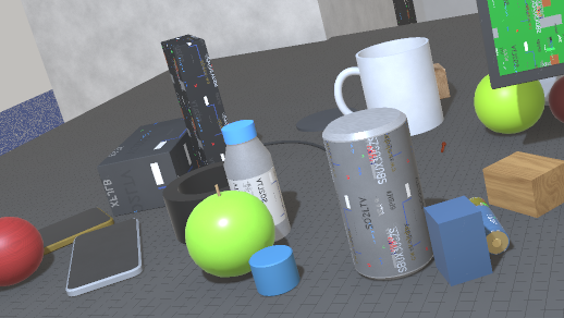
Depth to the box at column 146, row 166, please. In cm, please. No need to be exact. Answer in JSON.
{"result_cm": 85}

The point at column 475, row 54 is it farther from camera than the can at column 379, row 192? Answer in JSON.
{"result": true}

Report the depth value at the block at column 458, row 240. In cm, please. No need to be exact. Answer in JSON.
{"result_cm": 53}

Depth of the point at column 43, row 193 minus depth of the point at column 458, row 225 (cm)? No need to be exact. Answer in JSON.
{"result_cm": 53}

